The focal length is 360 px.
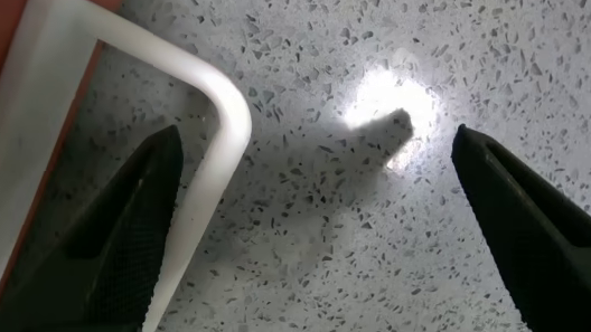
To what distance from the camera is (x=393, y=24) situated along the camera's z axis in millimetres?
132

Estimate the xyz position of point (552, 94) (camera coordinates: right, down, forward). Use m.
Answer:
(0.106, -0.030, 0.149)

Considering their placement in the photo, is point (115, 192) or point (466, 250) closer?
point (115, 192)

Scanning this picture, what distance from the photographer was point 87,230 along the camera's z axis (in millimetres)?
78

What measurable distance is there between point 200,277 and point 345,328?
0.070 meters

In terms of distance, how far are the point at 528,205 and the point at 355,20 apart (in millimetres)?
84

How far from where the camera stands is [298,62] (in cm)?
13.2

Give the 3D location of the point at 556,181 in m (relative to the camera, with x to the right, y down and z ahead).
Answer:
(0.116, 0.007, 0.161)

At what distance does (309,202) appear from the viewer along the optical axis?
14.8cm

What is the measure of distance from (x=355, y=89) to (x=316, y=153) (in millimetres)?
29

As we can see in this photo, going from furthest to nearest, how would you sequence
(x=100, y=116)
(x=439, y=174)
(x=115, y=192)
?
1. (x=439, y=174)
2. (x=100, y=116)
3. (x=115, y=192)

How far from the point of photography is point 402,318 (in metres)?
0.170

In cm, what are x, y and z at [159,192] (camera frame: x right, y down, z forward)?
(-3.7, 0.7, 9.8)

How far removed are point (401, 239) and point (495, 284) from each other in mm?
55

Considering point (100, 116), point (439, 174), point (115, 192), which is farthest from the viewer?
point (439, 174)

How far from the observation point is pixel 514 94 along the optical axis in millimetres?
147

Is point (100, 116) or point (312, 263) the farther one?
point (312, 263)

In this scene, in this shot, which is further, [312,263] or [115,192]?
[312,263]

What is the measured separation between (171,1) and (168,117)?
40 millimetres

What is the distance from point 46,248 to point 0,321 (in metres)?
0.088

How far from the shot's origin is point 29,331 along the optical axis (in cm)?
6.1

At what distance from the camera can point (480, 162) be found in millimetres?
104

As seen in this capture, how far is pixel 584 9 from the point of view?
5.56 inches
